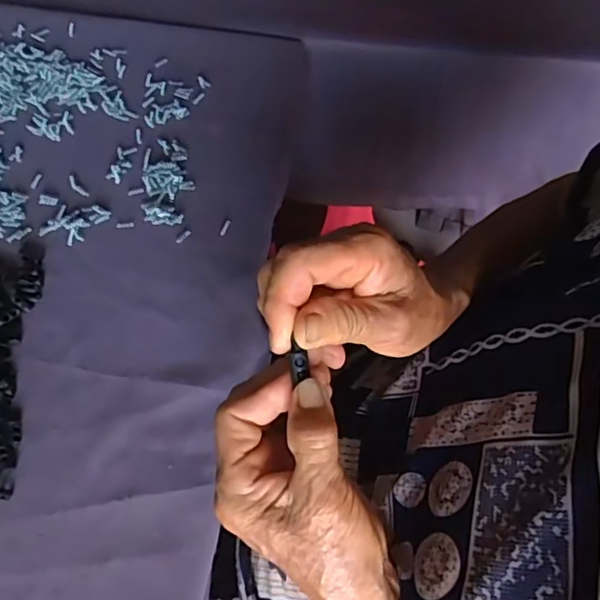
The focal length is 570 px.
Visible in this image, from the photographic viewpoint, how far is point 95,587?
13.42 inches

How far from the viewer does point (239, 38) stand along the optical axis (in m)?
0.589

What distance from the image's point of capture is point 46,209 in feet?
1.527

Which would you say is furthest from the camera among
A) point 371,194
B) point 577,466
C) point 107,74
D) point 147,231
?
point 371,194

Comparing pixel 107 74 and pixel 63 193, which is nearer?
pixel 63 193

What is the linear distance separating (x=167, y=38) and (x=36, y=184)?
21.2 centimetres

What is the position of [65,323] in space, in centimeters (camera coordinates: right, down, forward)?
(-17.6, 1.8, 42.1)

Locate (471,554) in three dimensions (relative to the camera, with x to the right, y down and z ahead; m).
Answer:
(0.074, 0.110, 0.247)

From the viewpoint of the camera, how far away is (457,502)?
266mm

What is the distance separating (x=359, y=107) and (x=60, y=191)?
347 millimetres

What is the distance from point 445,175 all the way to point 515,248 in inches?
16.24

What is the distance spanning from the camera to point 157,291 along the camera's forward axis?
437 millimetres

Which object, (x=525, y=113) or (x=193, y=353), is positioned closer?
(x=193, y=353)

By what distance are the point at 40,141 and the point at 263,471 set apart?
0.391 metres

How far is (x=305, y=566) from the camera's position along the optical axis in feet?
0.788

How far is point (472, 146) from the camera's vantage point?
690 mm

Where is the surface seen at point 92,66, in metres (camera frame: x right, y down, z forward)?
(-0.201, -0.226, 0.544)

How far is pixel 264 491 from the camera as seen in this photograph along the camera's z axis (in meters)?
0.247

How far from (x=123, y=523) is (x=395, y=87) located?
515mm

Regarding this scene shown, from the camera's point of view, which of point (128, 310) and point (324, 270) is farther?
point (128, 310)

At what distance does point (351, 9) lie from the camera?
60.4 cm

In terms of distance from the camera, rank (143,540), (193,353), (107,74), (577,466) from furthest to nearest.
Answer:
(107,74)
(193,353)
(143,540)
(577,466)

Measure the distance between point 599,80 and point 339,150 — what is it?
11.35 inches
